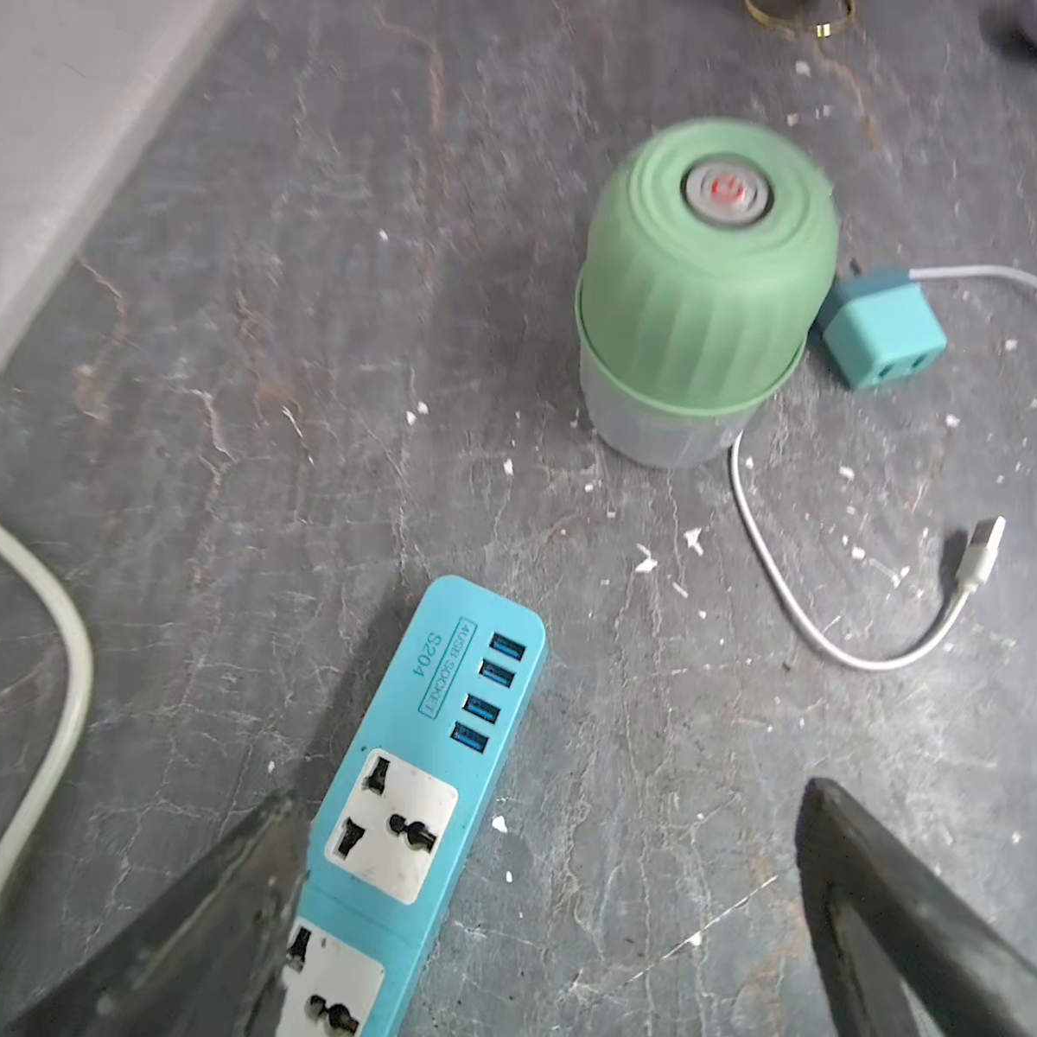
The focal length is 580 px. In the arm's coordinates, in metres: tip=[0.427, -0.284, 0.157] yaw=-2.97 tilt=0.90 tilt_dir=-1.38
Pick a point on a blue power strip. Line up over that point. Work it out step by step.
Blue power strip: pixel (409, 797)
Spot straight below the gripper: (567, 798)
Offset right in the image ≈ -0.052 m
Offset up in the image ≈ 0.002 m
Image right, in the arm's axes = (cos(yaw), sin(yaw)) = (cos(-2.97), sin(-2.97)) = (-0.985, -0.171)
Image up, in the arm's axes = (-sin(yaw), cos(yaw)) = (0.171, -0.985)
Move = offset right × image right + offset up × image up = -0.052 × (-0.985, -0.171) + 0.002 × (0.171, -0.985) = (0.052, 0.007) m
New position = tip + move = (0.427, -0.284) + (0.052, 0.007) = (0.479, -0.277) m
Length of the move = √(0.052² + 0.007²) = 0.052 m
Lined up before moving (within 0.02 m)? 0.052 ≥ 0.02, so no
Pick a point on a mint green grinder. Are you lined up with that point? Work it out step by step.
Mint green grinder: pixel (708, 268)
Spot straight below the gripper: (567, 798)
Offset right in the image ≈ 0.046 m
Offset up in the image ≈ 0.134 m
Image right, in the arm's axes = (cos(yaw), sin(yaw)) = (cos(-2.97), sin(-2.97)) = (-0.985, -0.171)
Image up, in the arm's axes = (-sin(yaw), cos(yaw)) = (0.171, -0.985)
Move = offset right × image right + offset up × image up = 0.046 × (-0.985, -0.171) + 0.134 × (0.171, -0.985) = (-0.022, -0.140) m
New position = tip + move = (0.427, -0.284) + (-0.022, -0.140) = (0.405, -0.424) m
Length of the move = √((-0.022)² + (-0.140)²) = 0.142 m
Lined up (within 0.02 m)? 0.142 ≥ 0.02, so no
